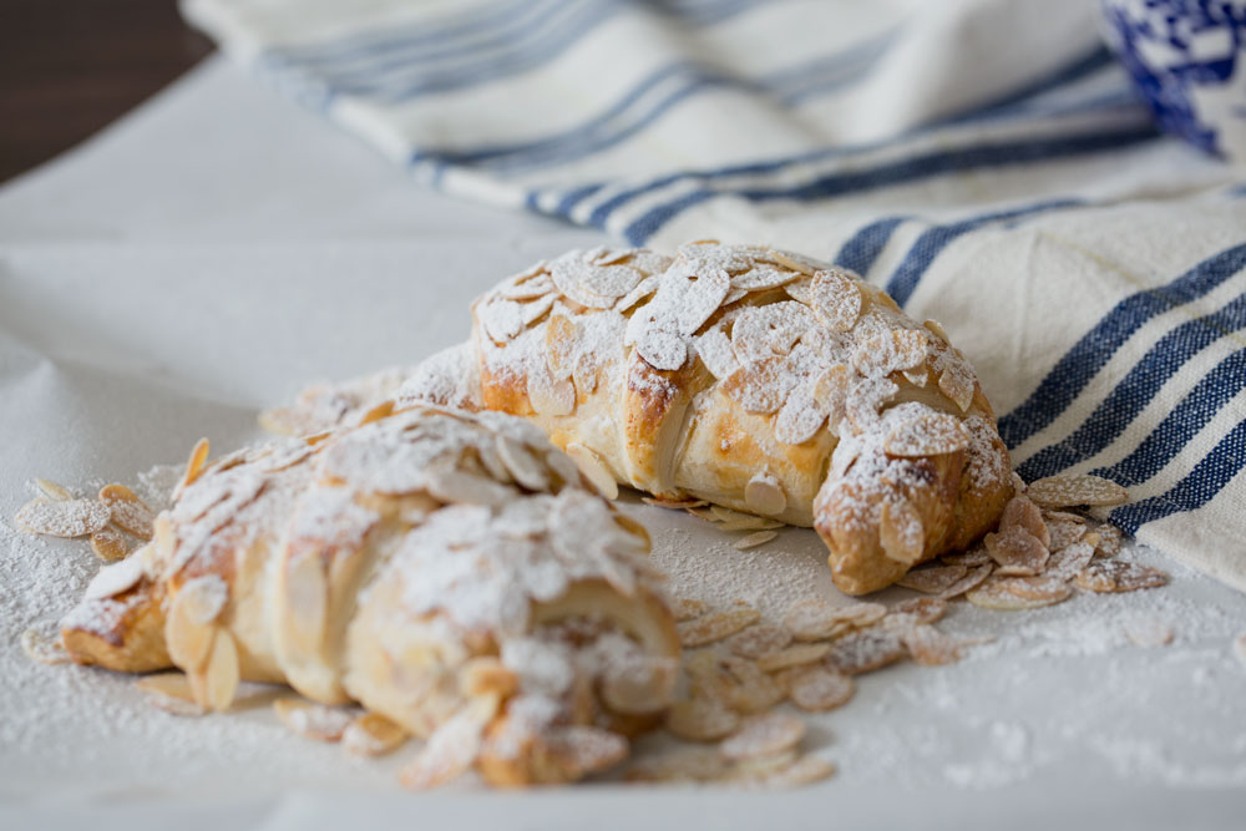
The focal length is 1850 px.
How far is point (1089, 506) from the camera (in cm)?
37.2
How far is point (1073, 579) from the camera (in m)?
0.351
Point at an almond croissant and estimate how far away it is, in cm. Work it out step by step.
Location: (405, 594)
Edges: (106, 569), (674, 634)
Size in the image = sqrt((674 - 106)^2 + (634 - 569)^2) = 572 px
True size: about 9.7 cm
Distance from the camera = focal length * true size / size in the image = 1850 * 9.7 / 572 = 31.4 cm
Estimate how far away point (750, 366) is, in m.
0.358
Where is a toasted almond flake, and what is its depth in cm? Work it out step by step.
Location: (1075, 491)
Edges: (1026, 491), (1128, 492)
Size in the image = sqrt((1128 - 1026)^2 + (492 - 491)^2) = 102 px
True size: about 2.1 cm
Distance from the camera = focal length * true size / size in the image = 1850 * 2.1 / 102 = 38.1 cm
